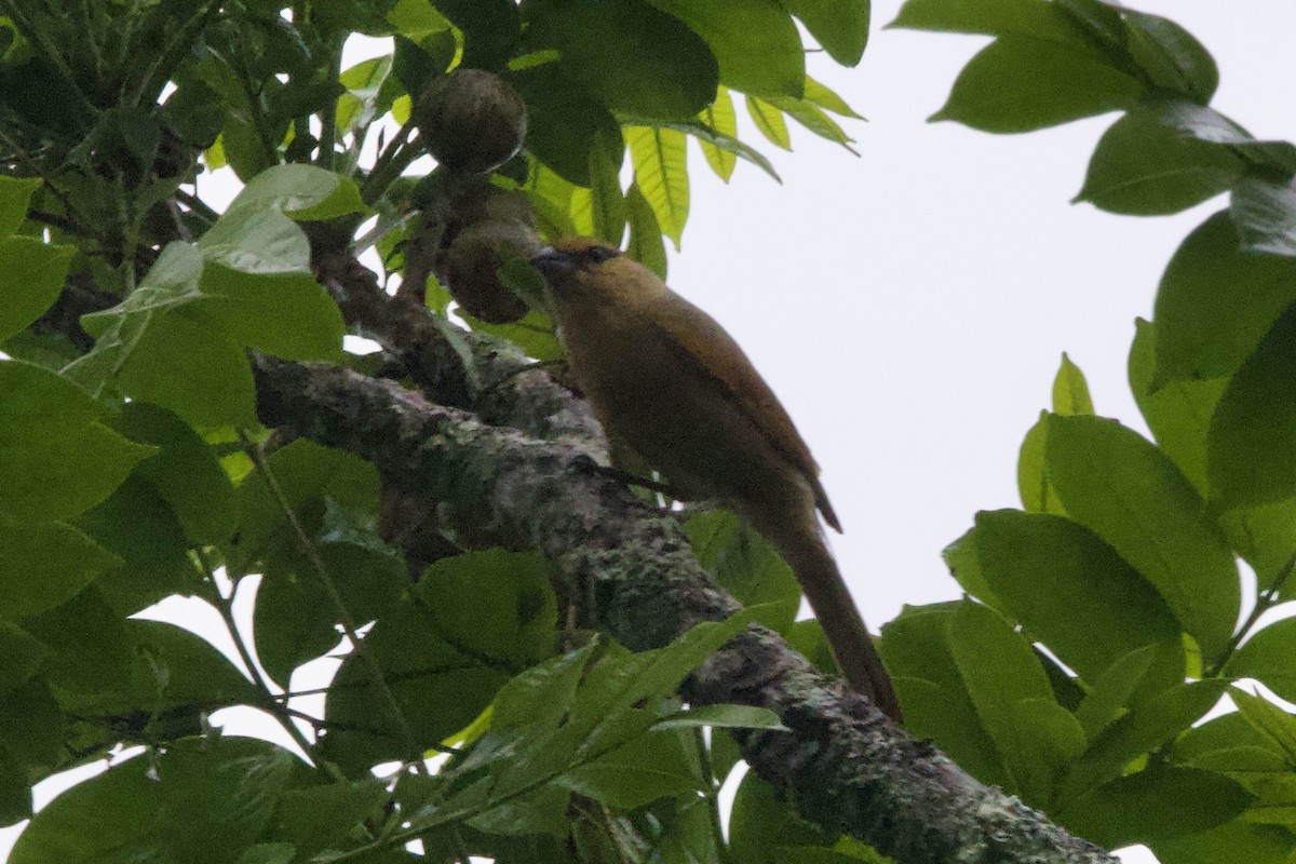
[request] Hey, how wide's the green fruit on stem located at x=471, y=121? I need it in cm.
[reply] 3.6
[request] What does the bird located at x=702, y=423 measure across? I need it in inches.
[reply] 2.3
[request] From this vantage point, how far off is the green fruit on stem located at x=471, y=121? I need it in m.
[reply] 0.676
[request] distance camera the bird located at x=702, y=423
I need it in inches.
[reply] 36.0
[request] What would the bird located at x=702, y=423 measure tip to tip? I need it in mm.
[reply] 241
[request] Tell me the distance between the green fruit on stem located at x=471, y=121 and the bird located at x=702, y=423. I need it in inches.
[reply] 10.5
